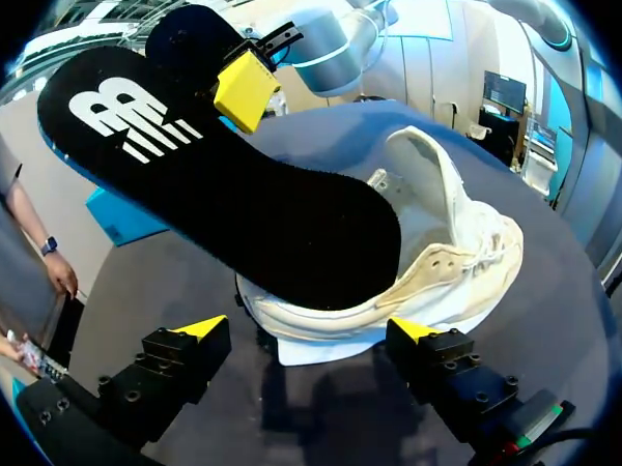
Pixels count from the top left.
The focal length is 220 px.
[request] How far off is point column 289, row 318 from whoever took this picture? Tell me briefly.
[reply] It's roughly 12.1 centimeters from the lens.
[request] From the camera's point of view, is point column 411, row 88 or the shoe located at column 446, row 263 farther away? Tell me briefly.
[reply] The farther one is point column 411, row 88.
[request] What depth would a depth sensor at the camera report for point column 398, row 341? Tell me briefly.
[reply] It's about 8.3 centimeters away.
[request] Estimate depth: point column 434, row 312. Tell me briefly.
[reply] 12.3 centimeters from the camera.
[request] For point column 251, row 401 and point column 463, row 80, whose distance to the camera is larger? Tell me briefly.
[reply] Point column 463, row 80 is deeper.
